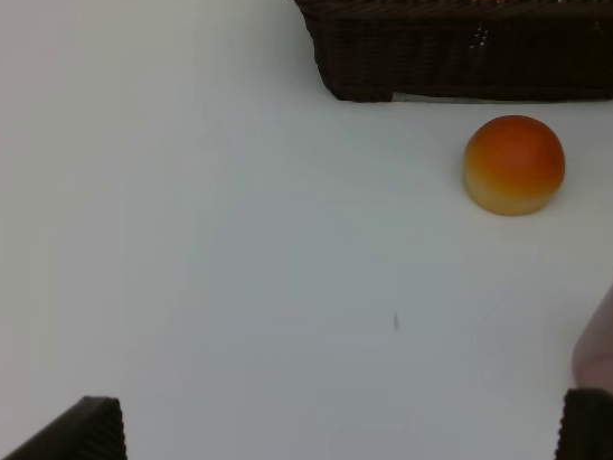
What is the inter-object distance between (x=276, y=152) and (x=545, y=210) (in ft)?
0.64

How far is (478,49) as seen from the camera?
0.47 metres

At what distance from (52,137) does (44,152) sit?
16 millimetres

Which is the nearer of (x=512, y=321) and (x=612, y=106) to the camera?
(x=512, y=321)

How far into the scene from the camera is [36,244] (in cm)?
45.0

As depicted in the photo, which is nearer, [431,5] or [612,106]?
[431,5]

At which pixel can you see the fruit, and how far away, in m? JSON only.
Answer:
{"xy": [515, 165], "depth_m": 0.439}

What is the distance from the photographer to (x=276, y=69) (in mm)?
554

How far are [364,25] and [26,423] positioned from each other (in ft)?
1.04

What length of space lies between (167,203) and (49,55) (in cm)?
19.1

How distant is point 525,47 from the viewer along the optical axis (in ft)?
1.53

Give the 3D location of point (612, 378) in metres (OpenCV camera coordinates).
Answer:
(0.154, 0.075, 0.340)

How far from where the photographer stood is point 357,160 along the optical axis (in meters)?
0.49

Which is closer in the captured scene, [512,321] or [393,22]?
[512,321]

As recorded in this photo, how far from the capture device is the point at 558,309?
41.7cm

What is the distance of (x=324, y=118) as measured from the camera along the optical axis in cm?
52.1

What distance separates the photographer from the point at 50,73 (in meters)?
0.55

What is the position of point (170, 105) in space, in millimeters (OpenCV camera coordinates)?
(-104, -95, 530)
